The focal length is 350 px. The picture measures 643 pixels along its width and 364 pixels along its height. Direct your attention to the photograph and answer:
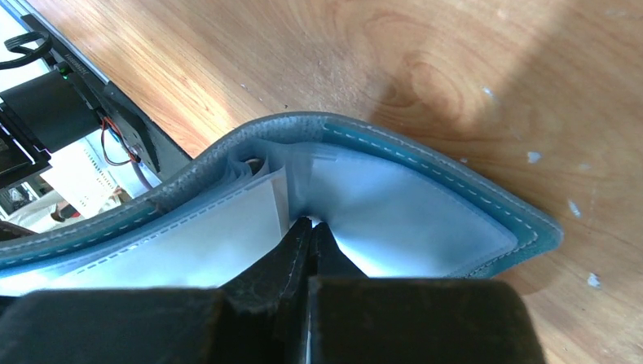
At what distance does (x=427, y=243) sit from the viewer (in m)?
0.098

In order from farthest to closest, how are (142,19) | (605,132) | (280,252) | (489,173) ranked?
(142,19)
(280,252)
(489,173)
(605,132)

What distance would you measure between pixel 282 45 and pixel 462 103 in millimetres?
58

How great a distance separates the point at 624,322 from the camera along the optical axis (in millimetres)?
80

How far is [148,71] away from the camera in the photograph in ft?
0.683

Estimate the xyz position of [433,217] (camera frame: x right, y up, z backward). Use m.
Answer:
(0.029, -0.009, -0.090)

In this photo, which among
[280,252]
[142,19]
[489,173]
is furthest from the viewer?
[142,19]

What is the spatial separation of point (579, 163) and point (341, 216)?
0.210 feet

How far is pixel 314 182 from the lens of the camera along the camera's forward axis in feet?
0.337

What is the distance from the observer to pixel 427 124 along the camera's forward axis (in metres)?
0.086

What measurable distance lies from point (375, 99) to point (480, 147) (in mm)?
30

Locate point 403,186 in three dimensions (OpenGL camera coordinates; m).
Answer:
(0.021, -0.001, -0.088)

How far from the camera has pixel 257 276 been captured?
85mm

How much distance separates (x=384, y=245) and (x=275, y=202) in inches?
1.45

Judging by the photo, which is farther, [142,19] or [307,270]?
[142,19]

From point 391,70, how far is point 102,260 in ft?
0.257

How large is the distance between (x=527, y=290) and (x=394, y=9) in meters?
0.082

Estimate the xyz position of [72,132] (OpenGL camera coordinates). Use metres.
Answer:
(-0.234, 0.047, -0.329)

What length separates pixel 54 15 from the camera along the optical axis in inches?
11.36

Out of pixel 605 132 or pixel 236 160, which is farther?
pixel 236 160

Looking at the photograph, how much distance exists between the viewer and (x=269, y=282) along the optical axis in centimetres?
8.1

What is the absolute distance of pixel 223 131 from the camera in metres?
0.183
